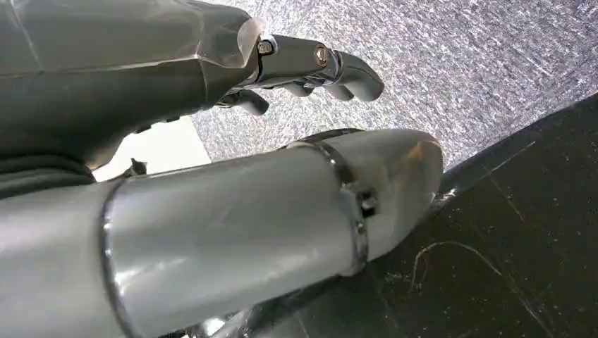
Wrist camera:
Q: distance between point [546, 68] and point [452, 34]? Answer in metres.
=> I get 0.168 metres.
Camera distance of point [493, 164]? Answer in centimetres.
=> Somewhere near 9.2 centimetres.
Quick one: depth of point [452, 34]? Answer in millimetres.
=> The depth is 558 millimetres.
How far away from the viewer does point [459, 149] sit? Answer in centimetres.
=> Depth: 58.0 centimetres.
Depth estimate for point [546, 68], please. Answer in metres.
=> The depth is 0.464 metres.
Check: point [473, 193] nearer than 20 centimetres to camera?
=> Yes
